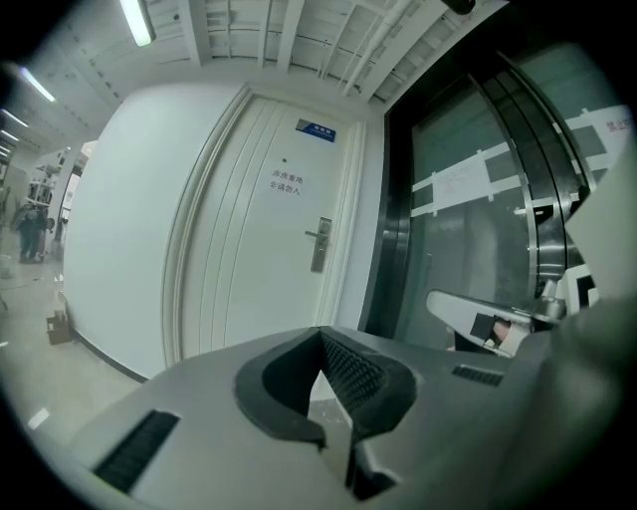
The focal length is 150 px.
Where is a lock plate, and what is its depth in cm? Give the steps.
Position in the image: (318, 244)
Edge pixels: (310, 270), (321, 217)
Span in pixels = sqrt((321 - 310)**2 + (270 - 217)**2) = 54 px
True span ~ 33.1 cm
Depth = focal length * true span / span in pixels = 150 * 33.1 / 54 = 91.9 cm
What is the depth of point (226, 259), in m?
0.780
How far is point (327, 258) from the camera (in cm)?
91.3
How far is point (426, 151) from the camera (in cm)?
75.9
